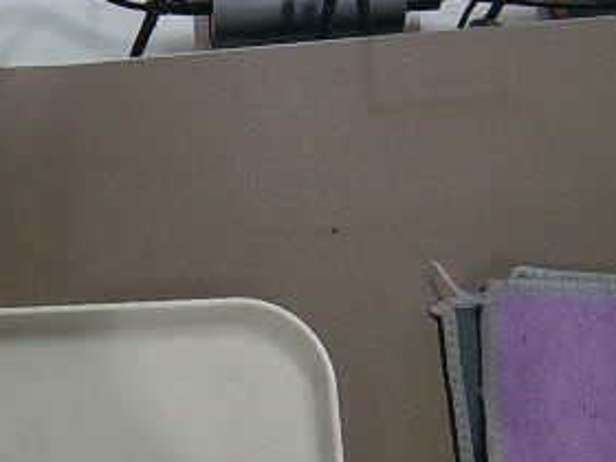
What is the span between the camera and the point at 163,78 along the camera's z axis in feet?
1.323

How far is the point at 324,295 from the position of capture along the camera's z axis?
15.21 inches

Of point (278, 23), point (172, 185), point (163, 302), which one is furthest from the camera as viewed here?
point (278, 23)

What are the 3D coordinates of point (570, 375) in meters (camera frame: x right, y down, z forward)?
(0.093, 0.052, 0.379)

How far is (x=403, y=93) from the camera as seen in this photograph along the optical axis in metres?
0.416

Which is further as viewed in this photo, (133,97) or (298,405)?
(133,97)

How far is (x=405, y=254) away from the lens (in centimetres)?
39.6

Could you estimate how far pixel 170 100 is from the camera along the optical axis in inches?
15.78

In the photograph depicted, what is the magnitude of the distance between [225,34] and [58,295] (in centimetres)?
18.1

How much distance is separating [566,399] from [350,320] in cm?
8.1

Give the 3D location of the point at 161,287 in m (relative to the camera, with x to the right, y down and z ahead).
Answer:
(-0.054, 0.021, 0.378)

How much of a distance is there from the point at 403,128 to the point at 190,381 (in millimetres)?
131

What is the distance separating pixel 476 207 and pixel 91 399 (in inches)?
6.47

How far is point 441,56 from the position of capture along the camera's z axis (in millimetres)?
423

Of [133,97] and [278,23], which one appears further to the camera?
[278,23]

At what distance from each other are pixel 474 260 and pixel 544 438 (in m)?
0.072

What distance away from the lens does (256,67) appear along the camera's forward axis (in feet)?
1.346

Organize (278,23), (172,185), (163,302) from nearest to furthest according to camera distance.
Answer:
(163,302), (172,185), (278,23)

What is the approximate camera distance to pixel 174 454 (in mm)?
358

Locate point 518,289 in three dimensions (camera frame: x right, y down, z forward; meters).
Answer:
(0.076, 0.022, 0.386)

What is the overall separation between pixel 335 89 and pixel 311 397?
0.405 ft

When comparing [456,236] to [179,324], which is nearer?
[179,324]

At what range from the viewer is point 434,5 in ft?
1.706
